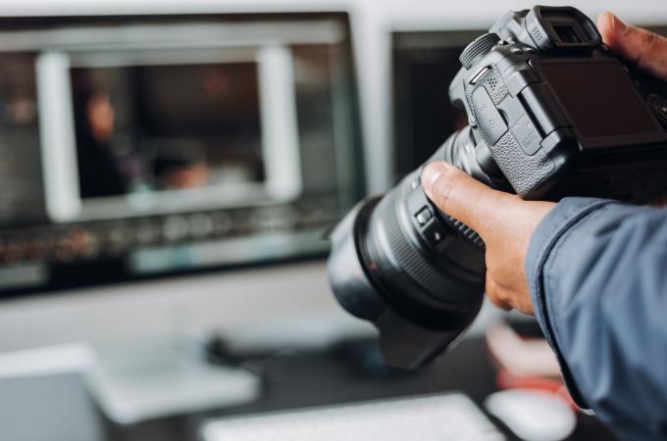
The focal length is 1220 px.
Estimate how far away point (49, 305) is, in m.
1.096
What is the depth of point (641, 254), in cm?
63.2
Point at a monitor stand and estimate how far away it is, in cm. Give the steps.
Position in the image: (165, 381)
Endpoints: (86, 377), (259, 383)
Span in the image = √((259 - 86)² + (383 - 377)²) = 173 px
Physical span ≈ 16.5 cm
Depth = focal length × physical span / span in the image = 1220 × 16.5 / 173 = 116.4 cm
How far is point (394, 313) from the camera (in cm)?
82.2
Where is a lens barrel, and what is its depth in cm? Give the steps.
Position in the image: (411, 266)
Endpoints: (397, 366), (450, 136)
Span in the image = √((450 - 397)² + (366 - 136)²) = 236 px
Physical span ≈ 15.8 cm
Depth = focal length × physical span / span in the image = 1220 × 15.8 / 236 = 81.7 cm
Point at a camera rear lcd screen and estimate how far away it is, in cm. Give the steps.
Position in the image: (598, 98)
Endpoints: (541, 63), (654, 130)
Span in the image = √((654 - 541)² + (130 - 63)²) = 131 px
Physical span ≈ 7.4 cm
Depth = focal length × physical span / span in the image = 1220 × 7.4 / 131 = 68.9 cm
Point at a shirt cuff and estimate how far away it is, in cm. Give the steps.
Position in the image: (538, 263)
Endpoints: (561, 200), (575, 402)
Span in the image = √((575 - 561)² + (402 - 200)²) = 202 px
Physical span ≈ 11.0 cm
Depth = focal length × physical span / span in the image = 1220 × 11.0 / 202 = 66.4 cm
